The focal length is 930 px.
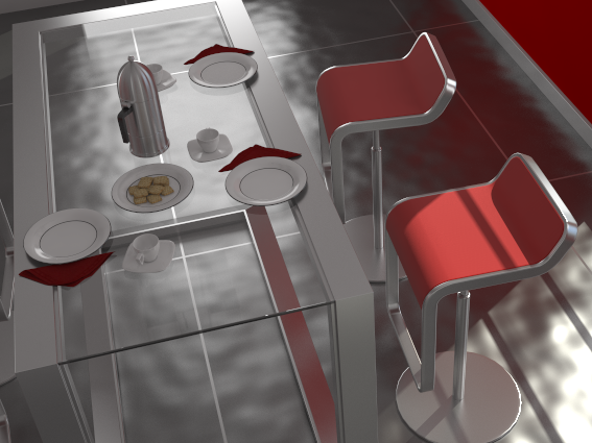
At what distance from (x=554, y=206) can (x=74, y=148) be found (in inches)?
53.2

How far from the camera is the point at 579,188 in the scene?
12.9ft

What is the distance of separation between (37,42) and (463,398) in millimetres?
1875

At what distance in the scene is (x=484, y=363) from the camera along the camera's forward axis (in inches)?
126

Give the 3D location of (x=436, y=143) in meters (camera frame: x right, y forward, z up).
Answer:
(0.65, 4.28, 0.36)

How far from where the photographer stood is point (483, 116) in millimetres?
4428

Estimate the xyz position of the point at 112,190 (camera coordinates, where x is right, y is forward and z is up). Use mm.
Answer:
(-482, 2452, 82)

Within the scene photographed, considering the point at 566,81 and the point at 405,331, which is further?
the point at 566,81

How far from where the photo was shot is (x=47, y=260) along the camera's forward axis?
2250 millimetres

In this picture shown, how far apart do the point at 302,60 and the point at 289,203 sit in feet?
8.93

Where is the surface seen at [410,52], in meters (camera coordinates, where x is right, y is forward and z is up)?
(0.42, 3.41, 0.62)

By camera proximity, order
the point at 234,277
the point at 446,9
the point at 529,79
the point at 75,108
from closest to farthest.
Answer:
1. the point at 234,277
2. the point at 75,108
3. the point at 529,79
4. the point at 446,9

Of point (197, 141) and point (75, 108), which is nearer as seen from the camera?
point (197, 141)

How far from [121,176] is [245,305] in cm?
62

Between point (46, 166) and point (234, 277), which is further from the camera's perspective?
point (46, 166)

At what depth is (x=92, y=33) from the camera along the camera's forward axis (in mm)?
3190

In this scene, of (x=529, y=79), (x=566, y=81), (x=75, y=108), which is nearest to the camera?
(x=75, y=108)

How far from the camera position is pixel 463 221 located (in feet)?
8.76

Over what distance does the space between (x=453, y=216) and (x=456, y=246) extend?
0.13 metres

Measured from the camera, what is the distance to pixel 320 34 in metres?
5.18

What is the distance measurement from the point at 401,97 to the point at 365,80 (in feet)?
0.56

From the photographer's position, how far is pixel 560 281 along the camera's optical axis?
350 centimetres

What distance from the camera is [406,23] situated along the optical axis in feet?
17.1
